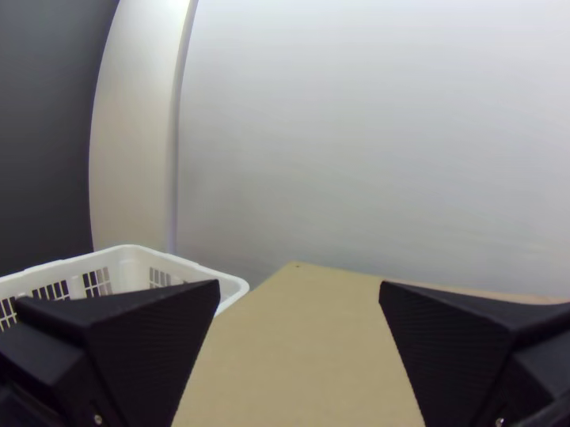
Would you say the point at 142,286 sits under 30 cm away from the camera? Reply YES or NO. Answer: NO
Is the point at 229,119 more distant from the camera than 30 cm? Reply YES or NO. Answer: YES
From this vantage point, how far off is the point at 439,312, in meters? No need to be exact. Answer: approximately 0.06 m
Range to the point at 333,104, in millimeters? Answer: approximately 579 mm
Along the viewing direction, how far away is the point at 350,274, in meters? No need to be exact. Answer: approximately 0.55 m
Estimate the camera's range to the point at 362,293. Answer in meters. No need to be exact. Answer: approximately 0.46 m
